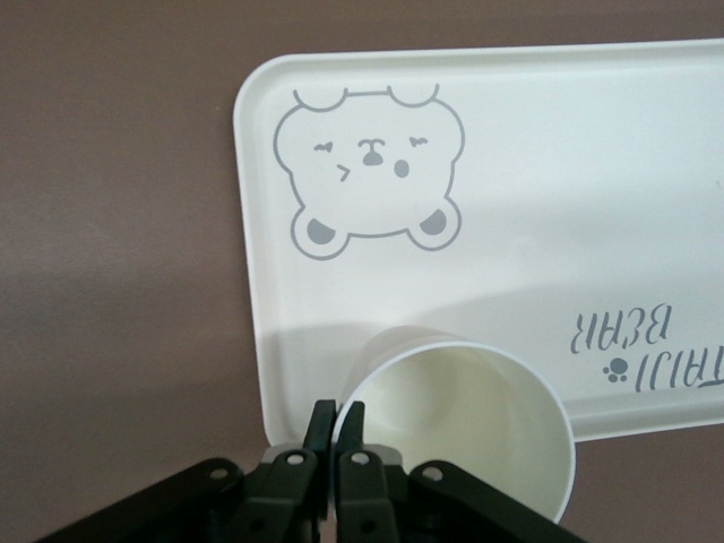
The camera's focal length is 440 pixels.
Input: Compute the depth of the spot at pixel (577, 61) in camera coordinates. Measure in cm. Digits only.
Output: 24.1
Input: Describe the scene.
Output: A black gripper is at the rim of a white cup, which is empty. Behind it, a white tray with a grey cartoon bear face and some upside-down lettering lies on a brown surface.
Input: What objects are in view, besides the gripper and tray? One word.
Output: Cup
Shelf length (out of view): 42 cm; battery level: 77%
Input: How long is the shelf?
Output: The shelf is 42 cm long.
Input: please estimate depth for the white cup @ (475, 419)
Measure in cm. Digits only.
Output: 19.7
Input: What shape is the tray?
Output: The tray looks rectangular with rounded corners.
